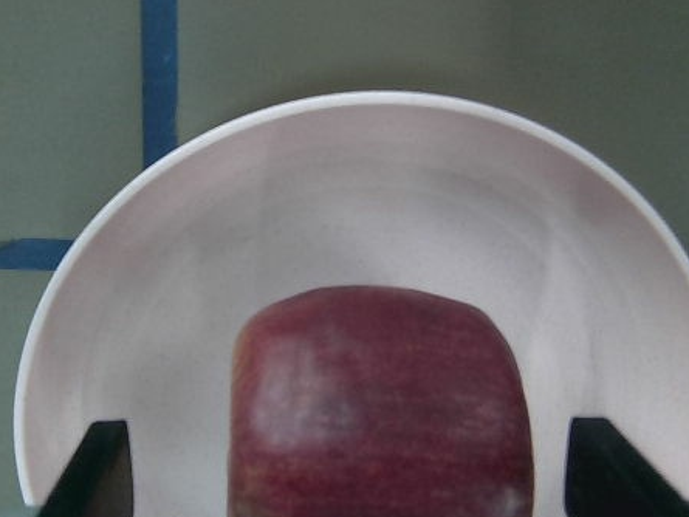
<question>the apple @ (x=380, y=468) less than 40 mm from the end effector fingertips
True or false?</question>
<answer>True.</answer>
